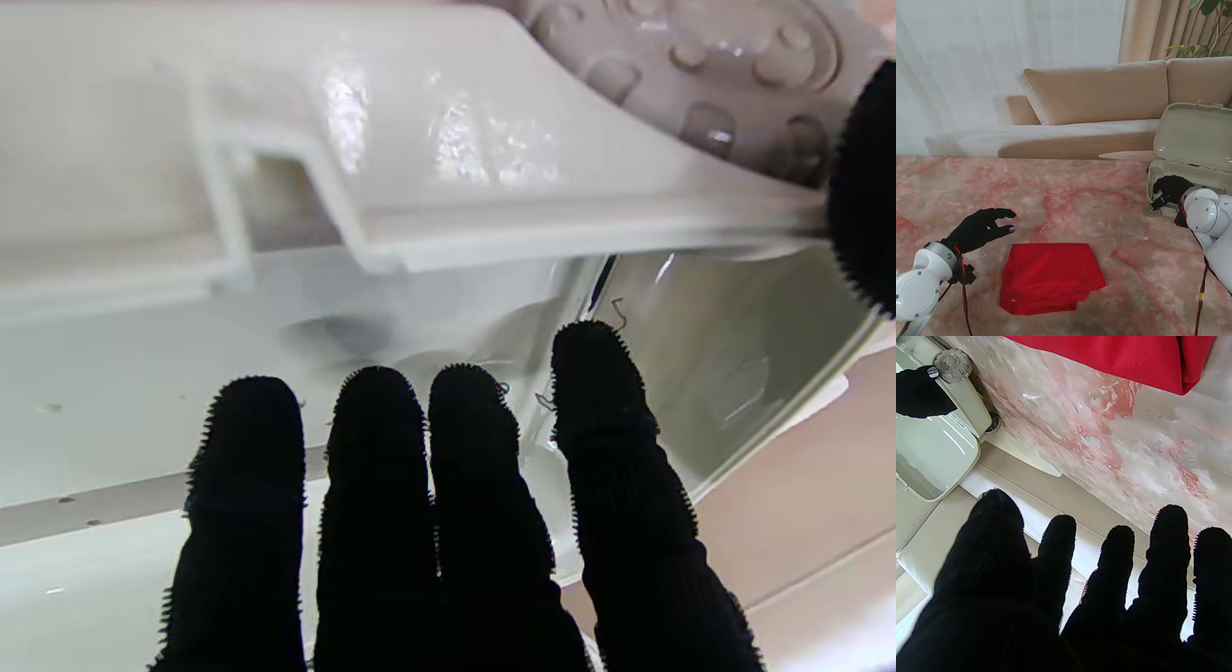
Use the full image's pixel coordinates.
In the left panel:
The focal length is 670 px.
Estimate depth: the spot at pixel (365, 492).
Somewhere near 3.7 inches.
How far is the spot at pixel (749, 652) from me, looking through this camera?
It's roughly 3.3 inches from the lens.
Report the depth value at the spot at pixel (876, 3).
Roughly 5.5 inches.
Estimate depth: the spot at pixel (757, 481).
Estimated at 12.0 inches.
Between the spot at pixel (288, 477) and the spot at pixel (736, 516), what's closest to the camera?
That would be the spot at pixel (288, 477).
